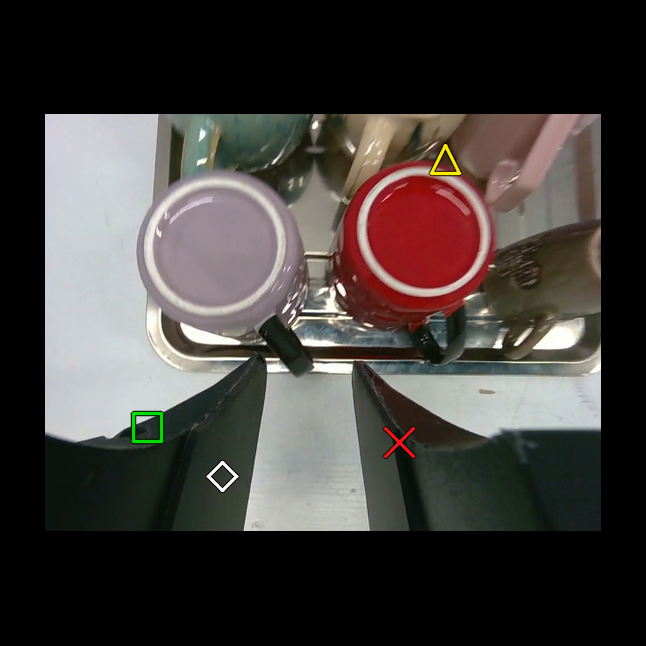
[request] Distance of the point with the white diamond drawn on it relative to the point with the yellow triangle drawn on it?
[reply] 28.3 cm
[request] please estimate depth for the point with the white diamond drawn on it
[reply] 8.9 cm
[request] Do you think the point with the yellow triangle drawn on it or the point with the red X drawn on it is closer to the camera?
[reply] the point with the red X drawn on it
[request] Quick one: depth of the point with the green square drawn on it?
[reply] 7.7 cm
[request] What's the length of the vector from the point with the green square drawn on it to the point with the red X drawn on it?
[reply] 5.6 cm
